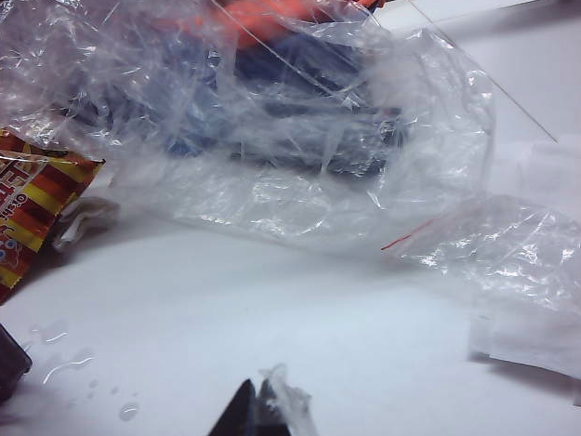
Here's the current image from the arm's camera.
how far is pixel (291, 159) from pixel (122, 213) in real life Around 16.6 centimetres, point to point.
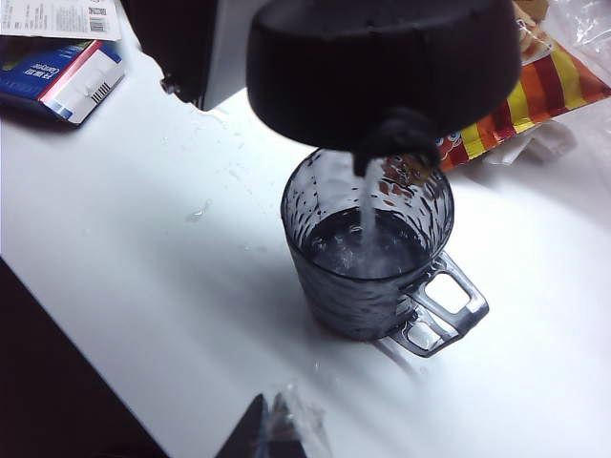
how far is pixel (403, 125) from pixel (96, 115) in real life Around 34.6 centimetres, point to point.
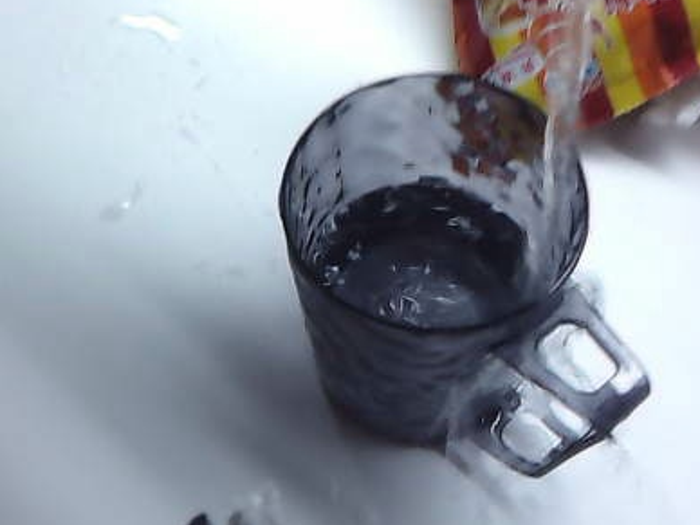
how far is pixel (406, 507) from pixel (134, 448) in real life Around 9.2 centimetres, point to point.
